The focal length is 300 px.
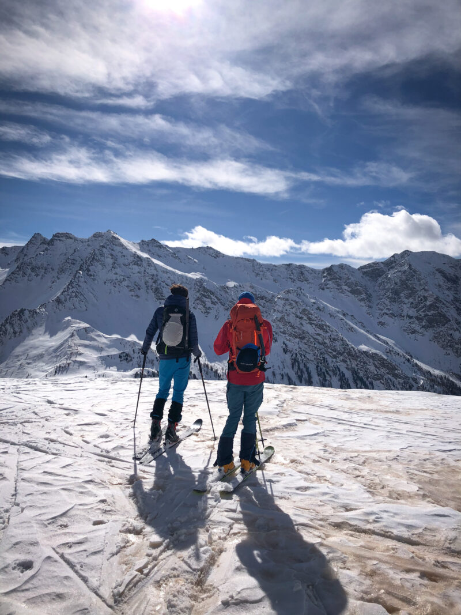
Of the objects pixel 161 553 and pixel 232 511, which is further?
pixel 232 511

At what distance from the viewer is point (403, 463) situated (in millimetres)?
5613

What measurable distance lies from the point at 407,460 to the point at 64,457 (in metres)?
6.32

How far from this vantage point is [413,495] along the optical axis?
446cm

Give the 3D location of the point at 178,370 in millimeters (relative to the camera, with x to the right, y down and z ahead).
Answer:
(-1168, 1420, 6773)

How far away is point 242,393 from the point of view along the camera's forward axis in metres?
5.27

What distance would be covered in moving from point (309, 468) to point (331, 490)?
80cm

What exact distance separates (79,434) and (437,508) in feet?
21.4

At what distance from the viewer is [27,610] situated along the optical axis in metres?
2.46

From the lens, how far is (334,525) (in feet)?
12.2

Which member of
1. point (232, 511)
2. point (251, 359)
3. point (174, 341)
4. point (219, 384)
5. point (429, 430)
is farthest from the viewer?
point (219, 384)

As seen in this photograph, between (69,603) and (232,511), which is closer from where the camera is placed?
(69,603)

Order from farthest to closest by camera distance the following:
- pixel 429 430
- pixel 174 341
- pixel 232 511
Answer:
pixel 429 430, pixel 174 341, pixel 232 511

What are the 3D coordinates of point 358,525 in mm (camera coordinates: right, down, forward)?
(1571, 2669, 3705)

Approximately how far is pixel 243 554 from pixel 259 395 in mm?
2417

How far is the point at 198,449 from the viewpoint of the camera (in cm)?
612

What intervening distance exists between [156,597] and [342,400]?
380 inches

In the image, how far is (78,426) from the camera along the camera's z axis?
6.99m

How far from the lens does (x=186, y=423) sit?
305 inches

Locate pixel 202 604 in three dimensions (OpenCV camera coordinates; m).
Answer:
(-0.24, 2.57, 2.62)

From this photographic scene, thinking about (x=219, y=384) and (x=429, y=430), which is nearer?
(x=429, y=430)

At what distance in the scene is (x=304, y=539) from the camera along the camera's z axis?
3.41 meters

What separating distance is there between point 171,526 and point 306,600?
5.62 feet
